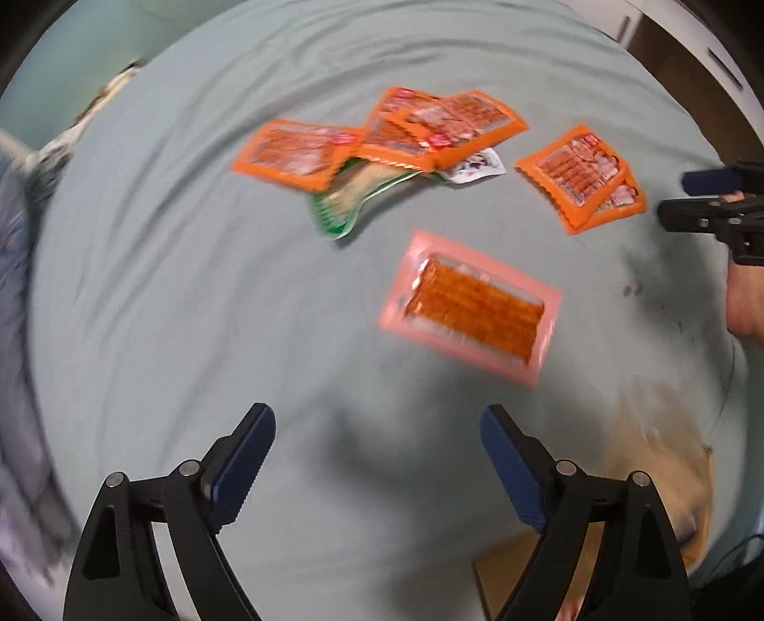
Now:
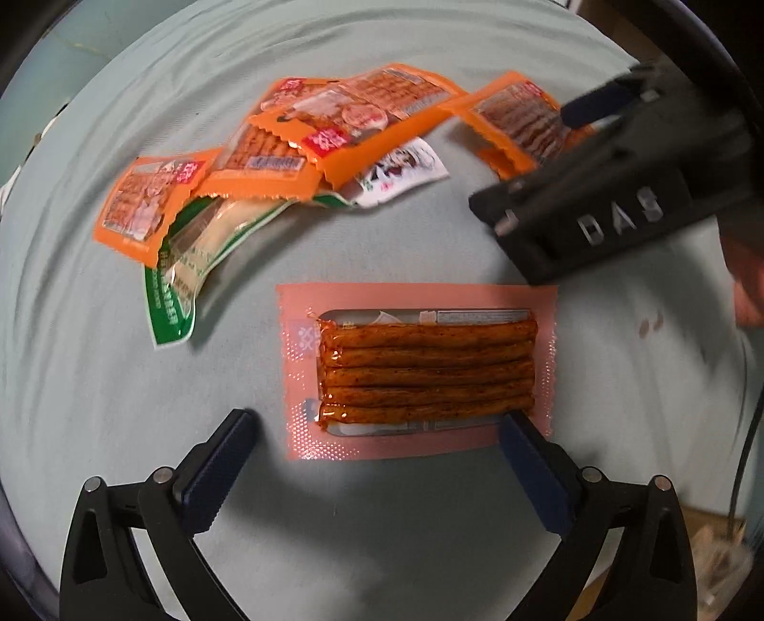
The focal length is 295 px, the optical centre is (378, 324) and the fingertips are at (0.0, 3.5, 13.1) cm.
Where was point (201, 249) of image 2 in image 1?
[353, 188]
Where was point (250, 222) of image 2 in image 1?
[391, 179]
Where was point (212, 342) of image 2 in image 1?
[354, 244]
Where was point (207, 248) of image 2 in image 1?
[358, 188]
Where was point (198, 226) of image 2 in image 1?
[351, 174]
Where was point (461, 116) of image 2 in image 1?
[516, 137]
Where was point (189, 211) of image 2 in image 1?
[348, 163]
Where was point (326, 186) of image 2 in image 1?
[437, 167]
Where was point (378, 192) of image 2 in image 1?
[465, 176]
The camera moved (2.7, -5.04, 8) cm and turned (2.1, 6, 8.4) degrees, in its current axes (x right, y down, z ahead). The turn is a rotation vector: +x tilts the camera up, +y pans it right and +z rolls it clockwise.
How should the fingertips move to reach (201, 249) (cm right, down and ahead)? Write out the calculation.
Same point in image 1: (353, 188)
Lens distortion: too large to triangulate
Estimated depth ≈ 11.2 cm
Right of the camera ≈ -8.0 cm
Down from the camera ≈ -3.4 cm
Offset = (right, down, depth) − fingertips = (-8.0, -3.4, 11.2) − (0.0, 3.5, 13.1) = (-8.0, -6.9, -1.9) cm
Between the fingers? no
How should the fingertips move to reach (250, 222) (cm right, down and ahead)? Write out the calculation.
Same point in image 1: (391, 179)
Lens distortion: too large to triangulate
Estimated depth ≈ 11.2 cm
Right of the camera ≈ -5.5 cm
Down from the camera ≈ -4.4 cm
Offset = (right, down, depth) − fingertips = (-5.5, -4.4, 11.2) − (0.0, 3.5, 13.1) = (-5.5, -7.9, -1.9) cm
Between the fingers? no
